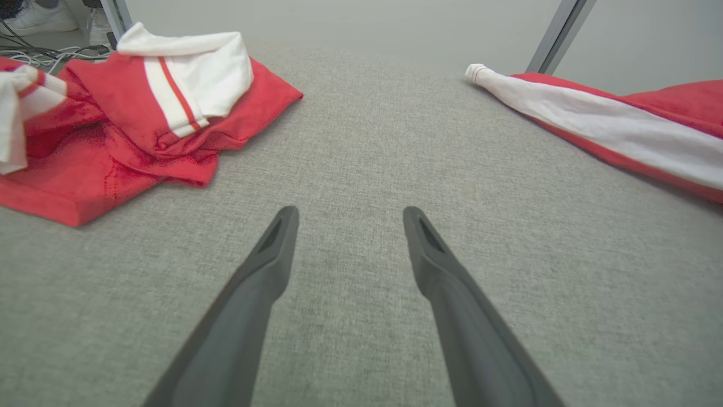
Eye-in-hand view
Input: Is point (333, 27) further back in the scene than point (53, 156)?
[A] No [B] Yes
Output: [B] Yes
Input: Out of point (499, 297) and point (660, 39), which is closer in?
[A] point (660, 39) [B] point (499, 297)
Output: [B] point (499, 297)
Input: How far off is point (481, 183) from whoever took this picture?
[A] 18.1 cm [B] 9.7 cm
Output: [A] 18.1 cm
